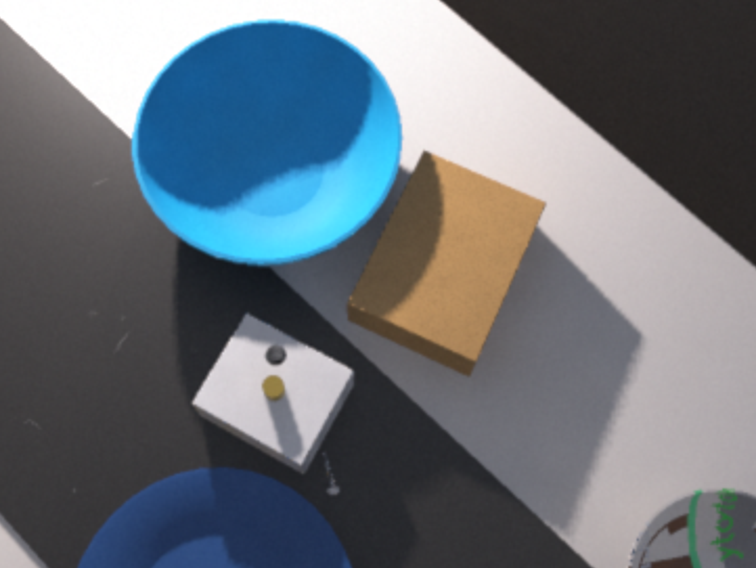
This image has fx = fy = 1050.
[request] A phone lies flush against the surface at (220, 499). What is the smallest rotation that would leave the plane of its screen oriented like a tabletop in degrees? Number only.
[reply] 16
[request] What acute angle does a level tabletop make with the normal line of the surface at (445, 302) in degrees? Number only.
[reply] 90
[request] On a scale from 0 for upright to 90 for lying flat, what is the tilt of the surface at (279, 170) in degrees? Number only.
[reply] 90
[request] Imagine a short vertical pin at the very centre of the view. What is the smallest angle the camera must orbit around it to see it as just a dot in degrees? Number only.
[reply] 18
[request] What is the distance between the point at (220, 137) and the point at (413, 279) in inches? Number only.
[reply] 7
